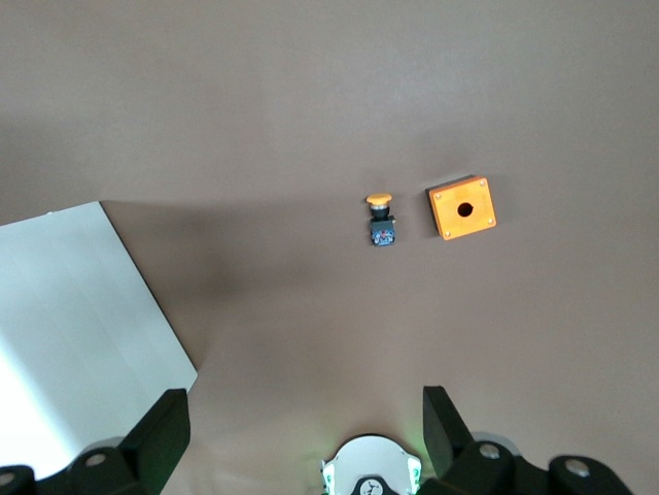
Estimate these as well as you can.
What depth does the camera see point [343, 190] at? Tell me briefly.
Approximately 0.624 m.
Need depth of point [85, 296] from the camera. Answer in a sentence.
Its depth is about 0.534 m.
Tell me if point [22, 224] is farther away than point [148, 427].
Yes.
how much further is point [351, 287] than point [429, 400] from the cam
Tell me briefly.
Around 0.527 m deeper.
What distance separates point [128, 57] from the camera? Tell me briefly.
Somewhere near 0.583 m.
